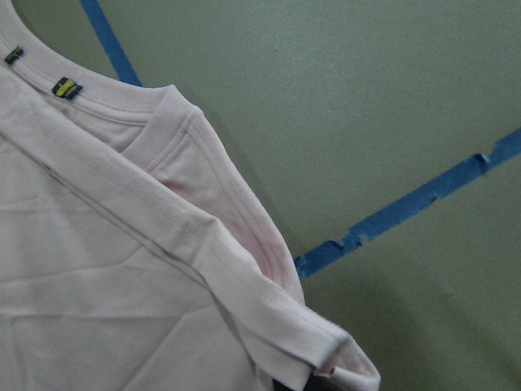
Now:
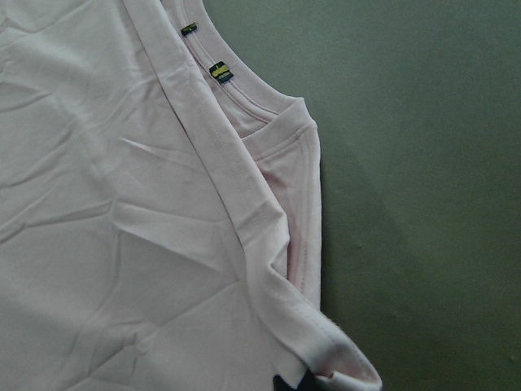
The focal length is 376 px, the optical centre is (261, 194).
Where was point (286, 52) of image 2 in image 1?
out of view
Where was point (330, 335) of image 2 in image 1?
moved
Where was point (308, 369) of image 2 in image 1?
moved
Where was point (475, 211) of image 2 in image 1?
out of view
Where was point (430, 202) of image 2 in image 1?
out of view
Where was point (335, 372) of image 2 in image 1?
moved
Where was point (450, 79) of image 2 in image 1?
out of view
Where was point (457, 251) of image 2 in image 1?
out of view
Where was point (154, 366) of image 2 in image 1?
out of view
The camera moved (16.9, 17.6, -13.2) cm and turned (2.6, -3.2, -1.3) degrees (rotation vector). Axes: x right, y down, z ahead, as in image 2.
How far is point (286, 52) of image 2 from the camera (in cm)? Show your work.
Match in image 1: out of view, so can't triangulate
Depth by eye ~ 26.1 cm
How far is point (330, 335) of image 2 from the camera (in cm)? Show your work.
Match in image 1: it moved, so can't triangulate
Depth by eye ~ 14.6 cm
